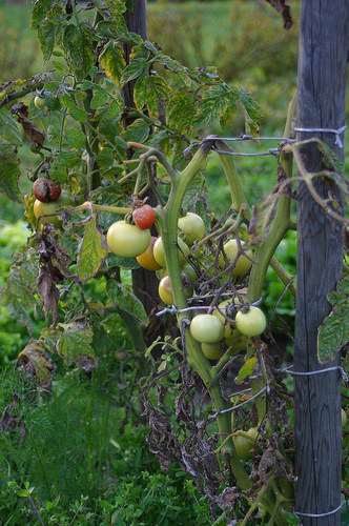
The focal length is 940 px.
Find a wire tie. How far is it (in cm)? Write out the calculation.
Position in the image: (317, 514)
Endpoints: (294, 516), (341, 507)
Size in pixels = √((341 − 294)² + (516 − 507)²) = 48 px
Actual size ≈ 7.0 cm
Distance = focal length × actual size ÷ size in pixels = 940 × 7.0 ÷ 48 = 137.1 cm
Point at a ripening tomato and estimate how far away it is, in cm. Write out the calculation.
Position in the image: (127, 239)
Endpoints: (106, 235), (149, 243)
Size in pixels = √((149 − 106)² + (243 − 235)²) = 44 px
Actual size ≈ 6.1 cm
Distance = focal length × actual size ÷ size in pixels = 940 × 6.1 ÷ 44 = 130.3 cm
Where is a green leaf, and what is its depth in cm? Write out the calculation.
Position in the image: (90, 250)
Endpoints: (84, 282), (95, 217)
Size in pixels = √((95 − 84)² + (282 − 217)²) = 66 px
Actual size ≈ 9.5 cm
Distance = focal length × actual size ÷ size in pixels = 940 × 9.5 ÷ 66 = 135.3 cm
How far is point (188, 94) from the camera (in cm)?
151.2
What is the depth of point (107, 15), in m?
1.534
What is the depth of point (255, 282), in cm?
133.3
